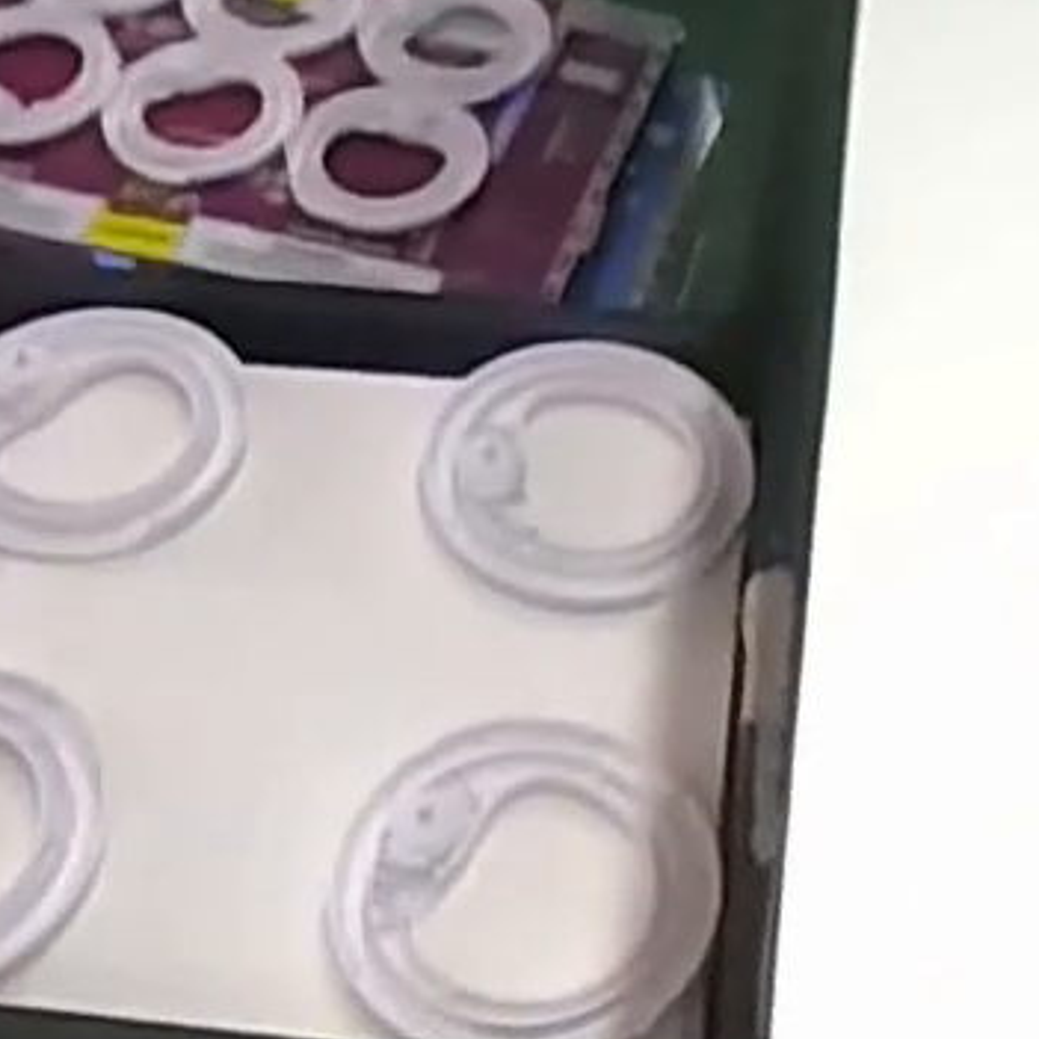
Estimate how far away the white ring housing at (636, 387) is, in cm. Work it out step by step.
Endpoints: (418, 477), (754, 477)
Physical span ≈ 14.0 cm
Span in pixels = 754 − 418 = 336 px
Focal length ≈ 1920 px
Depth = focal length × physical span / span in pixels = 1920 × 14.0 / 336 = 80.0 cm
